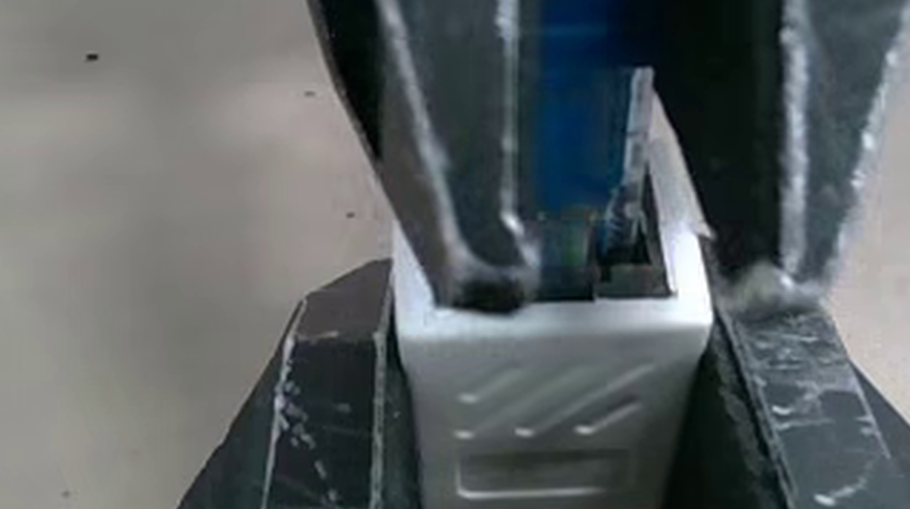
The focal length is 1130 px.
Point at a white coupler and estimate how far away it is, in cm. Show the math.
Location: (545, 421)
Edges: (411, 391), (698, 358)
Apparent size = sqrt((698 - 411)^2 + (391 - 358)^2) = 289 px
Real size: about 1.9 cm
Distance = focal length * real size / apparent size = 1130 * 1.9 / 289 = 7.4 cm
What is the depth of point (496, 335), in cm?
7.4
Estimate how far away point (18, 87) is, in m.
0.130
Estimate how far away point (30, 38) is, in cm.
13.6
